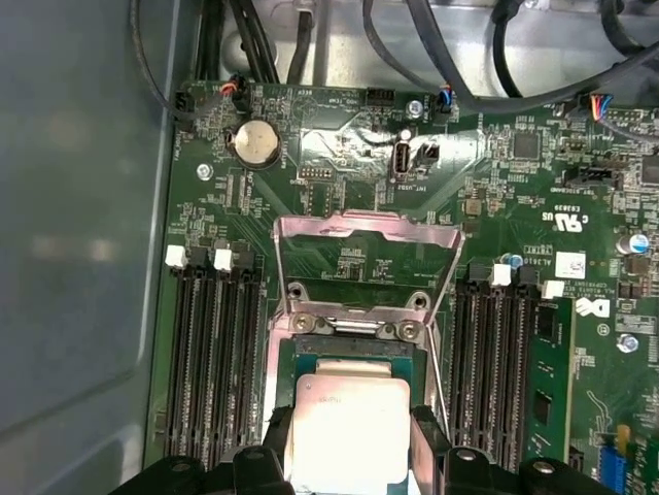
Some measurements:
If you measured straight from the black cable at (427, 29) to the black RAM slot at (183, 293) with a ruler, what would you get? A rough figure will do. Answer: roughly 143 mm
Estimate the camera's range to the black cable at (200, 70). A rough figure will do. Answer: That's 204 mm.
